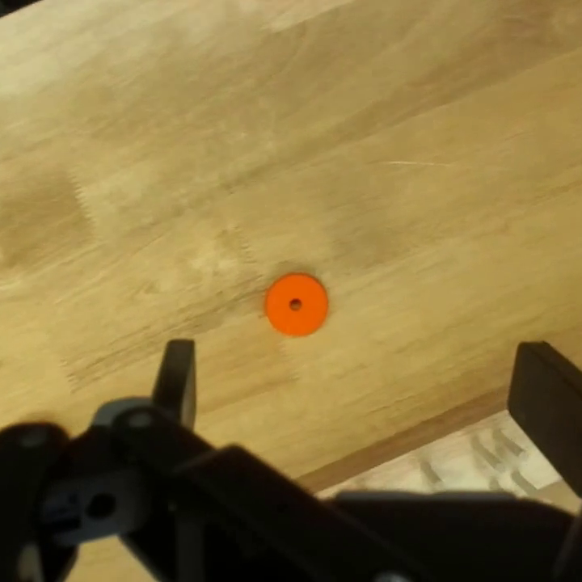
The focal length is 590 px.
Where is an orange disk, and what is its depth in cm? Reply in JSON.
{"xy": [294, 300], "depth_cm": 36.1}
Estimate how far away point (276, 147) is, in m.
0.356
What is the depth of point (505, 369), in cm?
36.7
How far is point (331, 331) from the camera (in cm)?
36.5
